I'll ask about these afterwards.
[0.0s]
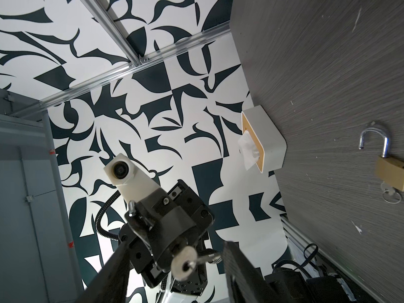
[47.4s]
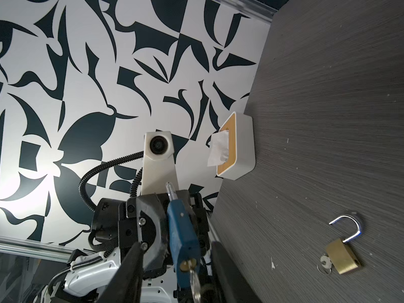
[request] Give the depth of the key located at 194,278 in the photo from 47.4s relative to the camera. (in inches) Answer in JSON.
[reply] {"value_in": 3.7}
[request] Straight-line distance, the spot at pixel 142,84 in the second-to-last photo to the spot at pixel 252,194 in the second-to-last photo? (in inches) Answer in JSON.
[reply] {"value_in": 25.7}
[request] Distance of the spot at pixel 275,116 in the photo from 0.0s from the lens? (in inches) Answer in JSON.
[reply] {"value_in": 19.8}
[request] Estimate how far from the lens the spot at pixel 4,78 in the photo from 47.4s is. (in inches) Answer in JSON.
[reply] {"value_in": 18.5}
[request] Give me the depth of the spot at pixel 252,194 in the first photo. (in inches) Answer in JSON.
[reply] {"value_in": 28.2}
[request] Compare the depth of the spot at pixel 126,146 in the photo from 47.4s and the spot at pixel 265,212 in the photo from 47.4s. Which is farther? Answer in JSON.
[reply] {"value": "spot at pixel 126,146 in the photo from 47.4s"}
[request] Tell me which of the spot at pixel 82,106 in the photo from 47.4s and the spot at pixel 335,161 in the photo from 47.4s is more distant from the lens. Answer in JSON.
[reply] {"value": "spot at pixel 82,106 in the photo from 47.4s"}
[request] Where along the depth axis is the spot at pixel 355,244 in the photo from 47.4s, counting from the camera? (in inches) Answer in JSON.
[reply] {"value_in": 10.1}
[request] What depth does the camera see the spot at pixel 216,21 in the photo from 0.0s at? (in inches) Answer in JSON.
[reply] {"value_in": 27.3}
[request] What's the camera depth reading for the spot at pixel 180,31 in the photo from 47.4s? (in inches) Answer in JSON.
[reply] {"value_in": 23.6}
